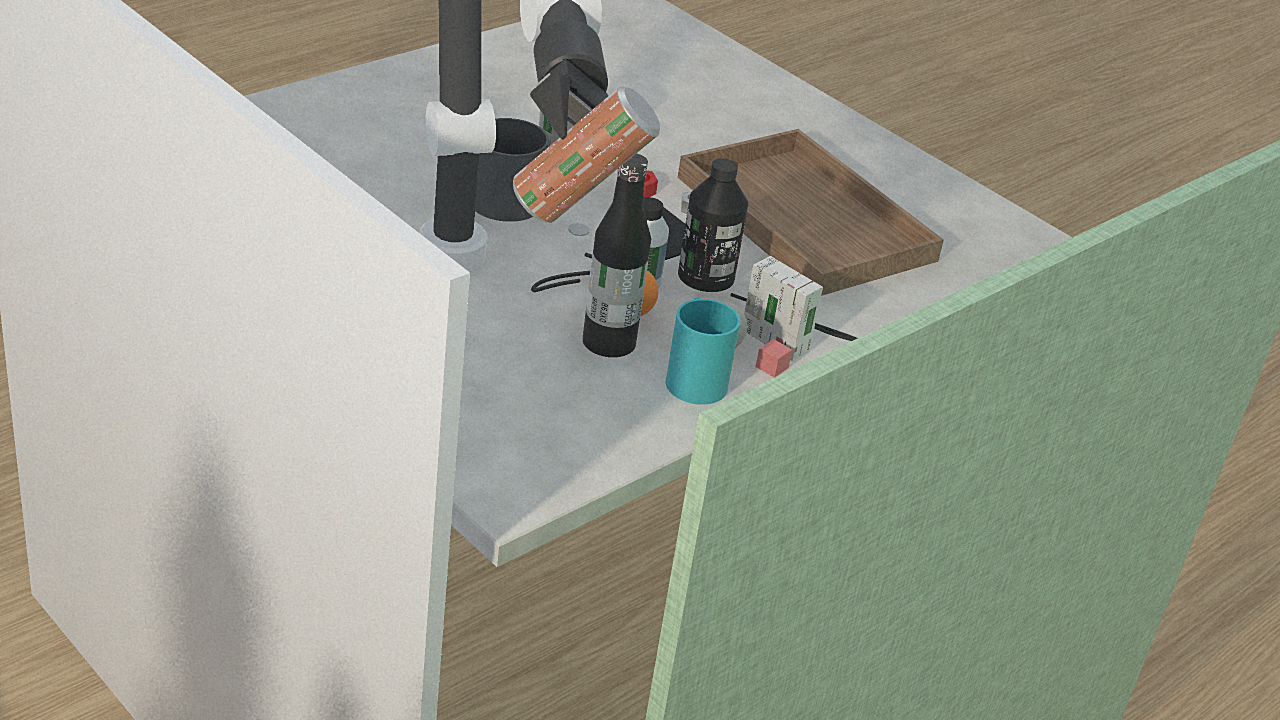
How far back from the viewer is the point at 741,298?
2072mm

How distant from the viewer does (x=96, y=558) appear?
2.284 metres

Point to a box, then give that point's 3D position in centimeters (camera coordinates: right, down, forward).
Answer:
(782,306), at (15.7, -5.9, 196.6)

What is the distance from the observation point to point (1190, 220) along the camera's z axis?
69.79 inches

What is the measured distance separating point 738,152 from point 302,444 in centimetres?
82.0

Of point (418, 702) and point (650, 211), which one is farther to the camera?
point (650, 211)

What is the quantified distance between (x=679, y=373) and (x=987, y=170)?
2166 millimetres

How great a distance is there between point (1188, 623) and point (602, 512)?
1.364 metres

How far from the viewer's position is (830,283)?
209.9 cm

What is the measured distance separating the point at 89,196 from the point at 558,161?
25.43 inches

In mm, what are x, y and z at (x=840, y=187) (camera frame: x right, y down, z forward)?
(259, -223, 2309)

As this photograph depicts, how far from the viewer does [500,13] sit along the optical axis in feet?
13.877

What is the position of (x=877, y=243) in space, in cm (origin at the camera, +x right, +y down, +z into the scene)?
(29.3, -14.4, 220.8)

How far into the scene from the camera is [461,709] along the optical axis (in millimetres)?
2461

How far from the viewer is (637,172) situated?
183.4 centimetres

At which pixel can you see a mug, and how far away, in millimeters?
(702,351), 1863 millimeters

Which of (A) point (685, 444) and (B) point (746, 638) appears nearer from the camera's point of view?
(B) point (746, 638)

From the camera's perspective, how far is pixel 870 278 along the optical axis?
2.138 m

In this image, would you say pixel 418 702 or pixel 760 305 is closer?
pixel 418 702
